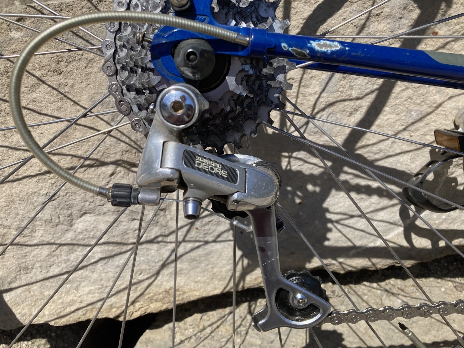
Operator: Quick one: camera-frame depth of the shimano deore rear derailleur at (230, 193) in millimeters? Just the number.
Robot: 402
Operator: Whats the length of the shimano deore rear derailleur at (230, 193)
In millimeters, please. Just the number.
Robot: 185
